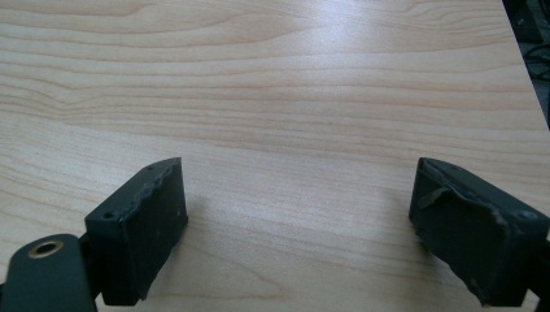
How far does the surface at (65, 112) lie from the point of view of this shot? Report lengths in millimeters.
=> about 124mm
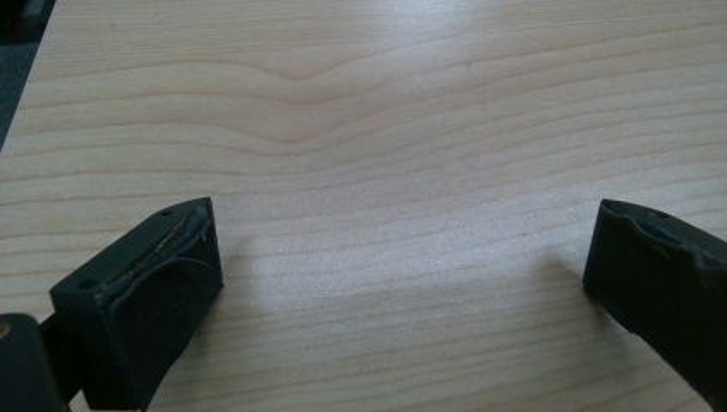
How far does the surface at (252, 19) lie from the point of view of this shot? Report lengths in millimeters.
=> about 136mm
